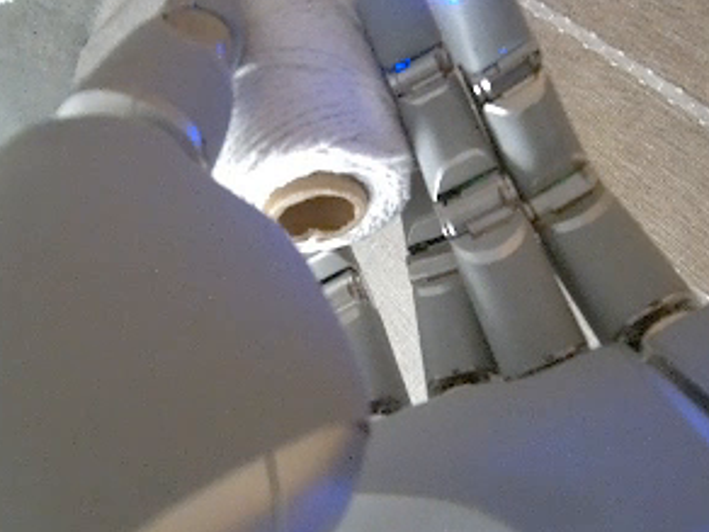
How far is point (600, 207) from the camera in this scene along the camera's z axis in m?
0.103

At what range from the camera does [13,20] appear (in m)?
0.943

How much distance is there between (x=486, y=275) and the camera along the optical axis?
108mm

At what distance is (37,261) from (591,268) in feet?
0.292

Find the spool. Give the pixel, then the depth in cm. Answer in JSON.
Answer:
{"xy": [302, 88], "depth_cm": 11.2}

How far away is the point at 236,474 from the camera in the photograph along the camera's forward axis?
0.159 ft

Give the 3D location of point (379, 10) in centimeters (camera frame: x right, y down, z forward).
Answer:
(0.6, -5.4, 12.3)

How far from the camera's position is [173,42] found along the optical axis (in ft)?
0.302

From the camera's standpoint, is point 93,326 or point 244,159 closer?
point 93,326

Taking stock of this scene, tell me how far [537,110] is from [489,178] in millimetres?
16

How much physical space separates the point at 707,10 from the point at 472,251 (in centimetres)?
47.1

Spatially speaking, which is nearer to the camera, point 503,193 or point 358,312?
point 503,193

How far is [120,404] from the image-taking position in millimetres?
49

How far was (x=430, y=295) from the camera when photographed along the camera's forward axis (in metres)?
0.128

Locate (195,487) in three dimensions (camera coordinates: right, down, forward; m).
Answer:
(-0.014, 0.017, 0.047)

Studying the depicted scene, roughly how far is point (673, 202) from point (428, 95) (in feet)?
1.405

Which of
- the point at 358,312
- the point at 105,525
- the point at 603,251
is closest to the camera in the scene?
the point at 105,525

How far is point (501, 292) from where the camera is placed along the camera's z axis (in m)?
0.106
